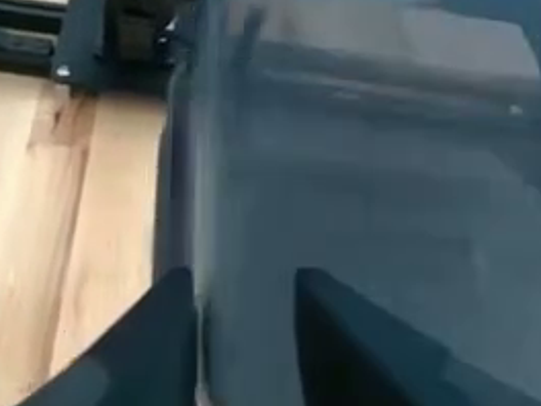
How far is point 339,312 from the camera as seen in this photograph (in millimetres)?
90

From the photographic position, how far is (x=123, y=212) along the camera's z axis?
1.547ft

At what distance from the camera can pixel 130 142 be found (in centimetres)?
51.2

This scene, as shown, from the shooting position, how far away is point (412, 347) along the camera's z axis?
0.080 m

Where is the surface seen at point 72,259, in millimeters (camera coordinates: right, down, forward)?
(-135, 38, 439)

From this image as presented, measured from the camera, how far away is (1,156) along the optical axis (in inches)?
18.62

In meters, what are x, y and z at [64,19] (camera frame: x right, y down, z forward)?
(-0.175, -0.156, 0.541)

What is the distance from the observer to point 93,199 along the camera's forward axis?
0.471m

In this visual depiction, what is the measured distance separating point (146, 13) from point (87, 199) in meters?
0.148

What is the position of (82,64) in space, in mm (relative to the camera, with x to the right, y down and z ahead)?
(-150, -111, 514)

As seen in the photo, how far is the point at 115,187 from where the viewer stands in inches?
19.03

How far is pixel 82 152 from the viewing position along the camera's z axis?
19.45 inches

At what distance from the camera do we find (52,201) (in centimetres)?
46.1
